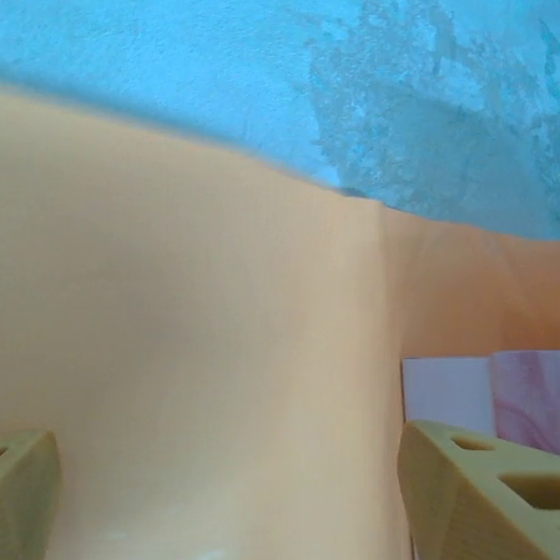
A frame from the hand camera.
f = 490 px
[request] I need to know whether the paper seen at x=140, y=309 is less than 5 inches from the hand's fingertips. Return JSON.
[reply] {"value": true}
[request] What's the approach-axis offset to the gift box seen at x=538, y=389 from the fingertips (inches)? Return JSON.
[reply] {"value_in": 2.1}
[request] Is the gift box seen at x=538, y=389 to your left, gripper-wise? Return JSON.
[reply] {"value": false}
